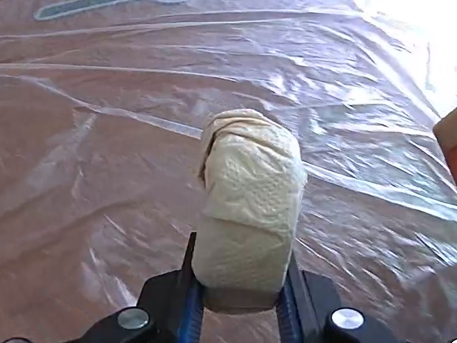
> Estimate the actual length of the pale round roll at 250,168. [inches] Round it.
2 in.
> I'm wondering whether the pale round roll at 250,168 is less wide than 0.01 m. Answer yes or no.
No.
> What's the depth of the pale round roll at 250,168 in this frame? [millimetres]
93 mm.
